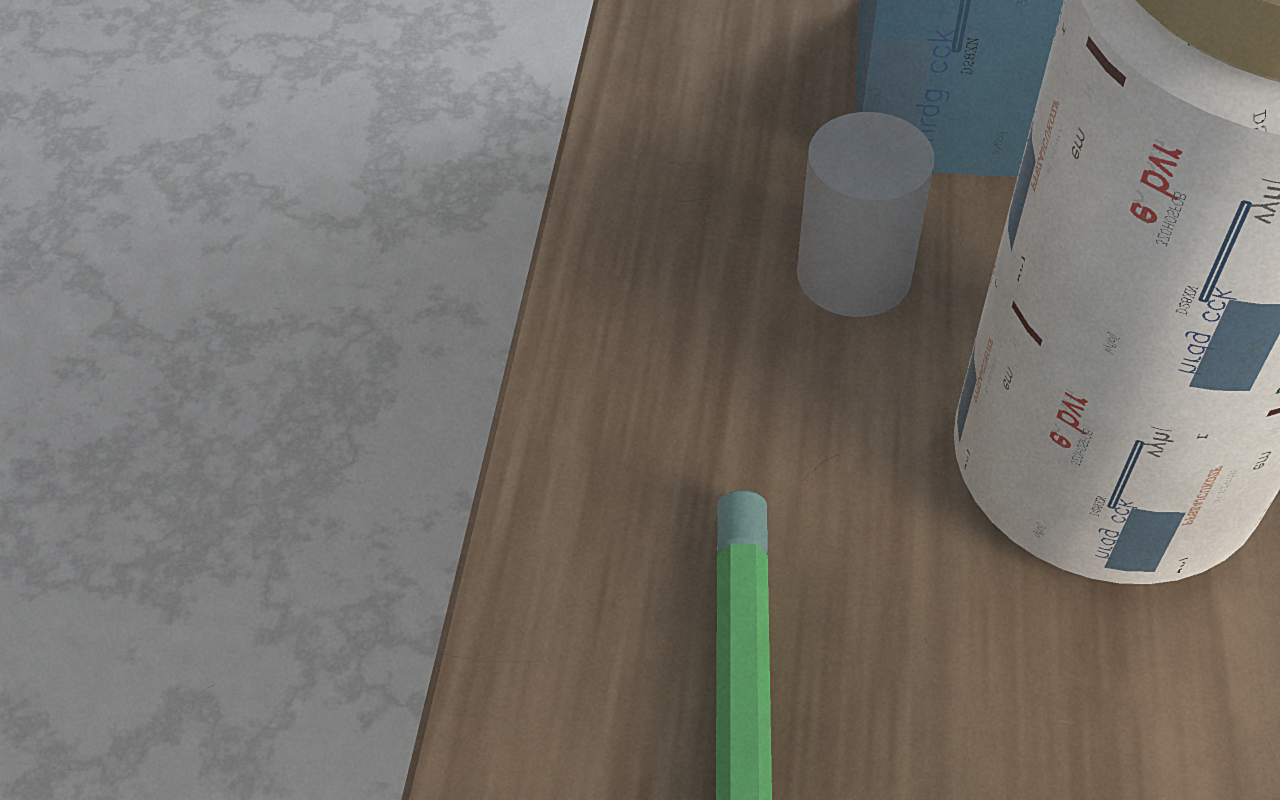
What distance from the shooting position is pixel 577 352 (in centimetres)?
34.7

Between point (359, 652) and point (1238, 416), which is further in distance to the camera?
point (359, 652)

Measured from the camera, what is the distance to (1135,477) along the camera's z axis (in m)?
0.271

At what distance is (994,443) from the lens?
295mm

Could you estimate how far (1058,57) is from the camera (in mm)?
234

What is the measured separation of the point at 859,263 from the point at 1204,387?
0.342 ft

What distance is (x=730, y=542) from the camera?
0.999 feet

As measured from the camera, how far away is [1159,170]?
0.218 metres

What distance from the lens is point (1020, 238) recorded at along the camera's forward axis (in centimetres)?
26.1

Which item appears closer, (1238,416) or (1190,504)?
(1238,416)

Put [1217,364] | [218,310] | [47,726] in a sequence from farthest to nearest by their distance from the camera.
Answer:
1. [218,310]
2. [47,726]
3. [1217,364]

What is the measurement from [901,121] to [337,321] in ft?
4.116

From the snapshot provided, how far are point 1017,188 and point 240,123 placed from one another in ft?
5.159

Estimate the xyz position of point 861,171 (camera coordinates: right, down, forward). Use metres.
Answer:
(0.049, -0.051, 0.325)

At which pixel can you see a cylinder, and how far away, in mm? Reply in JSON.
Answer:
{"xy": [863, 212], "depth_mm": 323}

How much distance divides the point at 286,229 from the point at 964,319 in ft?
4.444

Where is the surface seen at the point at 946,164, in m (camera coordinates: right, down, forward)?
(0.079, -0.061, 0.376)

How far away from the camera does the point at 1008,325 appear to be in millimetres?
274
